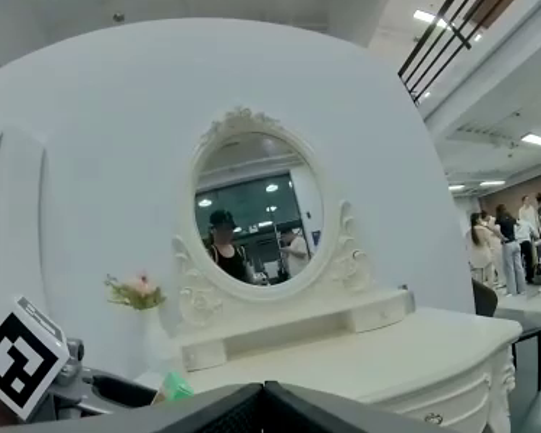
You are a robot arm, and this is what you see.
Q: Could you figure out which of the surface at (358, 100) and the surface at (271, 390) is farther away? Answer in JSON.
A: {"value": "surface at (358, 100)"}
Q: Depth of the surface at (246, 303) from the viewer in cm? Answer in JSON.
A: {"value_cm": 64.7}
Q: Camera distance of the surface at (204, 110) in cm? Answer in JSON.
A: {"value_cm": 86.8}
Q: Guess how far the surface at (371, 257) is from the lens. [cm] Answer in JSON.
A: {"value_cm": 72.0}
